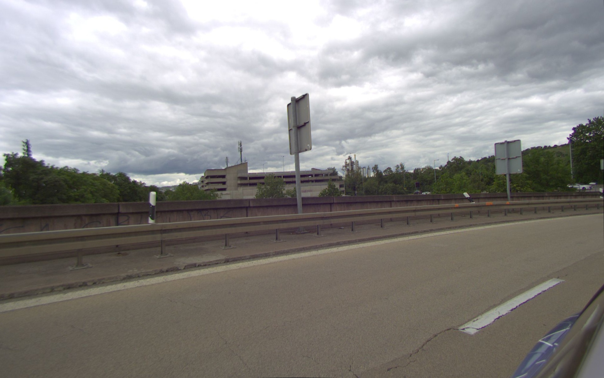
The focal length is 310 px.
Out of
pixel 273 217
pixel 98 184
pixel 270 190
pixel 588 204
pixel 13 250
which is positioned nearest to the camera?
pixel 13 250

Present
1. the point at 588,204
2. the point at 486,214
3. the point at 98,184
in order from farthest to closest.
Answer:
the point at 98,184 → the point at 588,204 → the point at 486,214

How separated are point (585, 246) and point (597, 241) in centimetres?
98

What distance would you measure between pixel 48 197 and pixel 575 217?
188 ft

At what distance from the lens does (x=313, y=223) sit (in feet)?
25.9

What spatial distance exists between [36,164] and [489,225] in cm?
5546

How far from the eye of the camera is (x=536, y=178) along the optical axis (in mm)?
54203

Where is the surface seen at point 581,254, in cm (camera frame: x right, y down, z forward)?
(599, 140, 659)

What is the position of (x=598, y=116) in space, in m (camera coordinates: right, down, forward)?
(75.22, -16.58, 78.07)

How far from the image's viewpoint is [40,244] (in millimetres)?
4611

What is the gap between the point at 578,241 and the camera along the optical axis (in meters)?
7.99

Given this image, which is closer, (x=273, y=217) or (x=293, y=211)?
(x=273, y=217)

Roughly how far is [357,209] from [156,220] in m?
6.42

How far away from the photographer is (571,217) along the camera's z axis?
44.0 ft

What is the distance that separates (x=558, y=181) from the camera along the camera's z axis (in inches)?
1947

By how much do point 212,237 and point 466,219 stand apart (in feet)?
31.6

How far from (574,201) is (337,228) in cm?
1486

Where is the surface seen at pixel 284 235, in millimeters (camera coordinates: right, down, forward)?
(-349, 1276, 8324)

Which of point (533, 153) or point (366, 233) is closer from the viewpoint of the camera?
point (366, 233)

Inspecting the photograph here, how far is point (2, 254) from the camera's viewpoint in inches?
170

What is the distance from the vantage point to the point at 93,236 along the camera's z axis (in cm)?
508

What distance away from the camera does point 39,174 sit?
4400cm

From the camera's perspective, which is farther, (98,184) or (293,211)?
(98,184)
